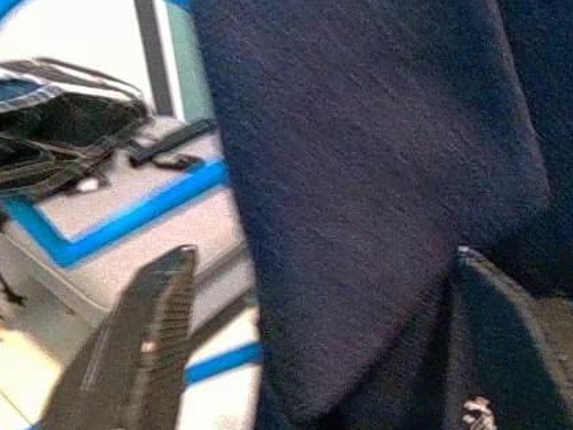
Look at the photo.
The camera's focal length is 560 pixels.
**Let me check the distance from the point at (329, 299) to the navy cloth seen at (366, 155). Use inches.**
1

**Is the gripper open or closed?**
The gripper is open, with its two fingers spread well apart.

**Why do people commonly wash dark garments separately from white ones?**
People do so because dye from dark garments may run and stain white ones.

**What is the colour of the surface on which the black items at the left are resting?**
Light grey or whitish, with blue strips

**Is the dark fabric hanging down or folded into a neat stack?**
The dark fabric is hanging down.

